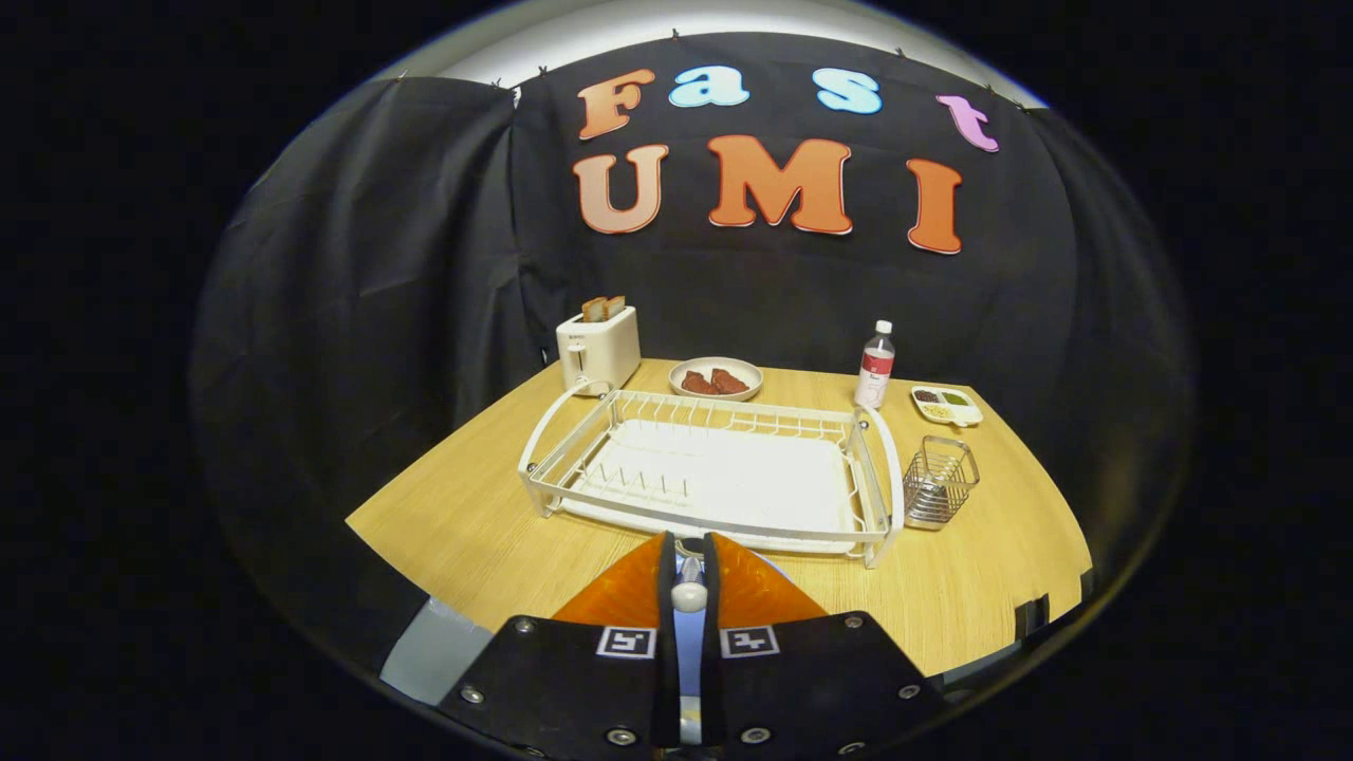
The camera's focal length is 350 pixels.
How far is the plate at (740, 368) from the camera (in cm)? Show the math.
Actual size ~ 19.9 cm
Opposite edges: (669, 374), (762, 381)
Size in the image = sqrt((762 - 669)**2 + (381 - 374)**2) = 93 px
Distance from the camera = focal length * actual size / size in the image = 350 * 19.9 / 93 = 74.9 cm
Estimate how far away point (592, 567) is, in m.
0.302
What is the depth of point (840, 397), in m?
0.680
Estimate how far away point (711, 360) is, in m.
0.793
